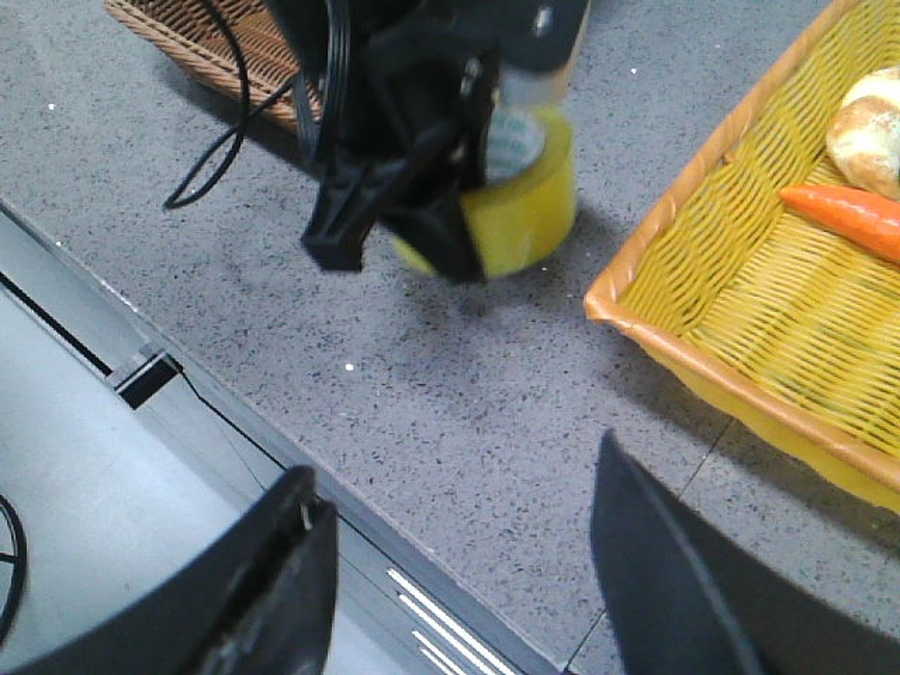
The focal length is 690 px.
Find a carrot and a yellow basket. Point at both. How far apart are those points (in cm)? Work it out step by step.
Carrot: at (864, 217), depth ≈ 38.5 cm
Yellow basket: at (774, 317), depth ≈ 37.2 cm
Gap in the image plane ≈ 7.8 cm
Depth gap = 38.5 − 37.2 = 1.3 cm
Straight-line distance = √(gap in the image plane² + depth gap²) = √(7.8² + 1.3²) = 7.9 cm
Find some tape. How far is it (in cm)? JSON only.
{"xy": [521, 217], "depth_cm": 34.0}
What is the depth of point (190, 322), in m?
0.405
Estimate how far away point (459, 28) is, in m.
0.246
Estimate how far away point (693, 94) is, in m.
0.502
